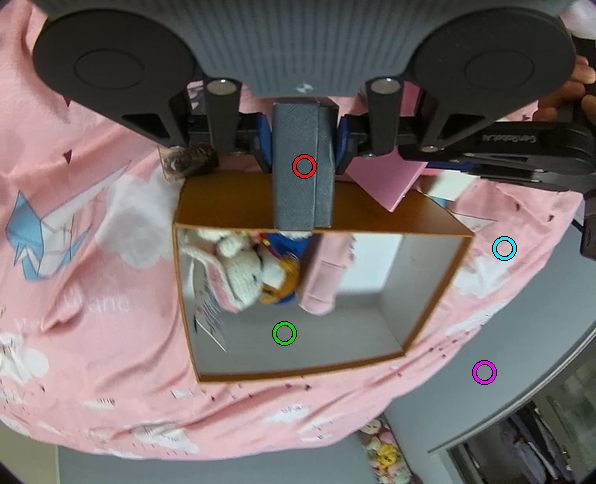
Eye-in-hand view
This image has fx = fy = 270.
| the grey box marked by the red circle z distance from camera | 12.8 centimeters |
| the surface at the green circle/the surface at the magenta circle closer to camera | The surface at the green circle |
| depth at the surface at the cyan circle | 36.0 centimeters |
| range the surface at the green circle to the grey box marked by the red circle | 30.0 centimeters |
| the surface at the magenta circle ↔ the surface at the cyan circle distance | 143.2 centimeters |
